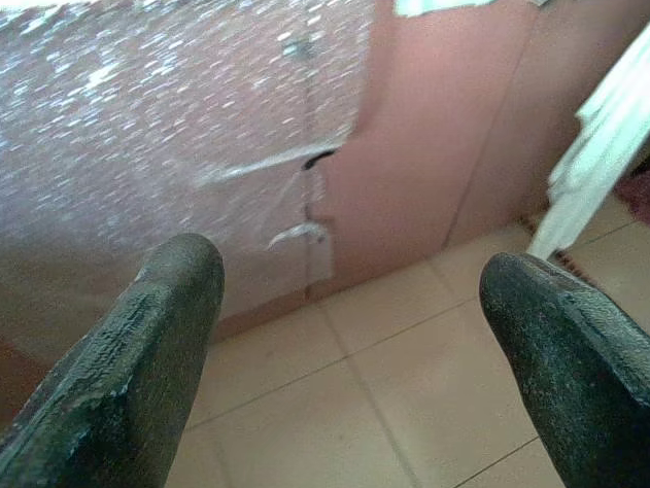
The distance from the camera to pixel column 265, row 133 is 43.1 centimetres.
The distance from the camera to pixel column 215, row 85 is 36.2 centimetres.
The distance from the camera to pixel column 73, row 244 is 46.1 centimetres.
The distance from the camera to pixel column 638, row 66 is 62.2 centimetres.
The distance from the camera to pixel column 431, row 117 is 60.4 centimetres.
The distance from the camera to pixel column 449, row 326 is 87.1 centimetres.
